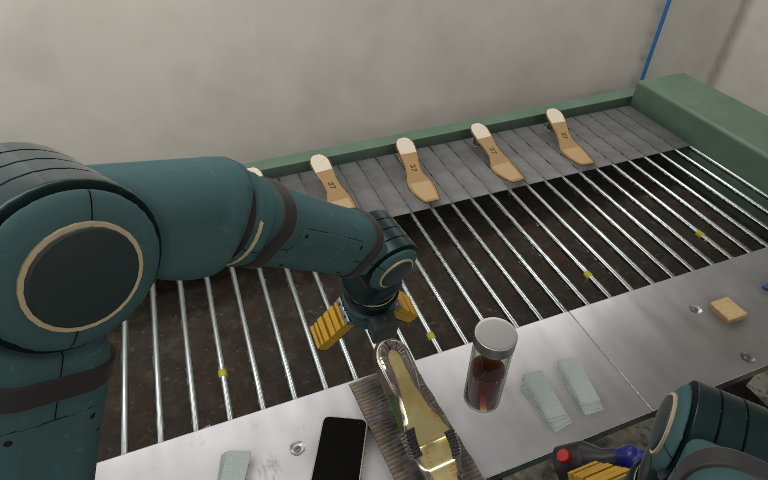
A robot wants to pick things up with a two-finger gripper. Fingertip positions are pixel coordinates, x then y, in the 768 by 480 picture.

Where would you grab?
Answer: [[704, 303], [747, 323]]

